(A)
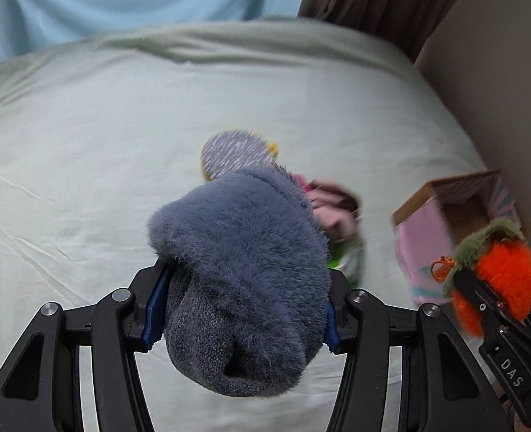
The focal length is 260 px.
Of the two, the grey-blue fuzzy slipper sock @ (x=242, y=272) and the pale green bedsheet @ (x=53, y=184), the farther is the pale green bedsheet.
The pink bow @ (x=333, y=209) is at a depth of 11 inches.
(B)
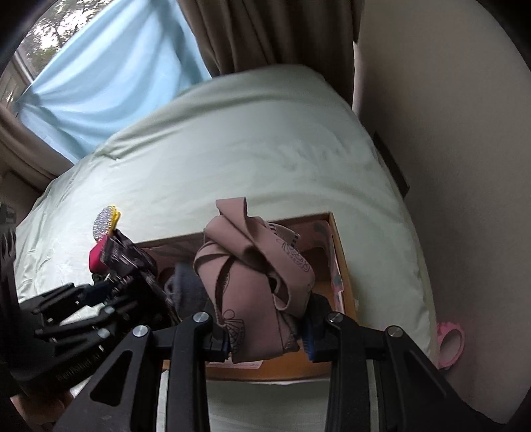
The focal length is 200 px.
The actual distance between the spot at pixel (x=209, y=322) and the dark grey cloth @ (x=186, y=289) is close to 7 inches.
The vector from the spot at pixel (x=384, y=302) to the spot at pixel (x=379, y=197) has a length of 6 inches.
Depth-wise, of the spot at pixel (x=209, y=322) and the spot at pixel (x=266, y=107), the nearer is the spot at pixel (x=209, y=322).
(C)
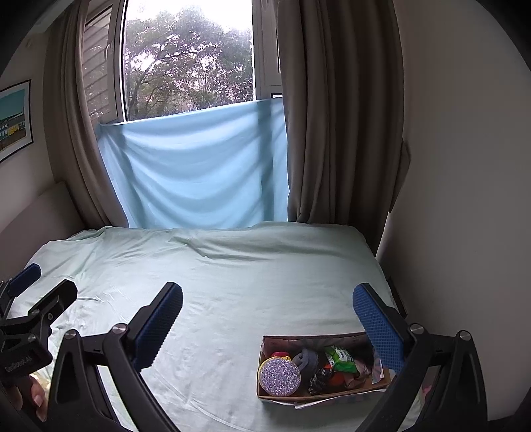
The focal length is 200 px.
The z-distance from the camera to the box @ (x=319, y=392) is 14 inches.
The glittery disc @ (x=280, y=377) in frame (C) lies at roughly 14 inches from the camera.
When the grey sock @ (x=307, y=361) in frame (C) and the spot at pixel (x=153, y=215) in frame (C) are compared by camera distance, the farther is the spot at pixel (x=153, y=215) in frame (C).
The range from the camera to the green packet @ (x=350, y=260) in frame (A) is 11 inches.
